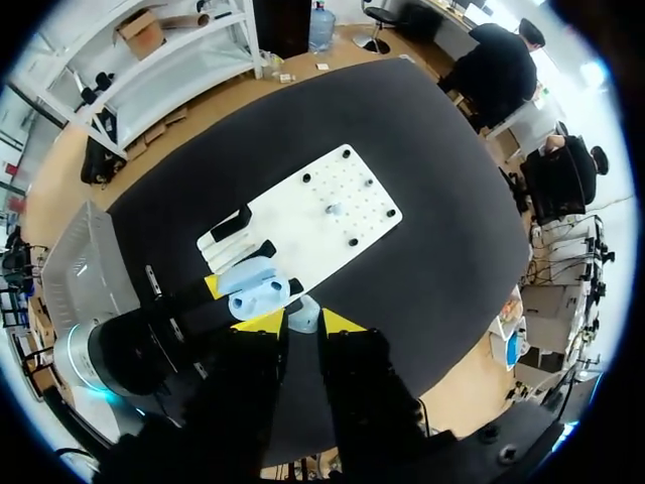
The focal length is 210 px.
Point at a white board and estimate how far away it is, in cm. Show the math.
Pixel: (309, 237)
Opposite edges: (270, 189), (330, 275)
Size in pixels = √((330 − 270)² + (275 − 189)²) = 105 px
True size ≈ 15.8 cm
Distance from the camera = focal length × true size ÷ size in pixels = 210 × 15.8 ÷ 105 = 31.6 cm
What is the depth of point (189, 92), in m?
0.985
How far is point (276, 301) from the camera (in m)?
0.153
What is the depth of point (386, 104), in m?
0.367
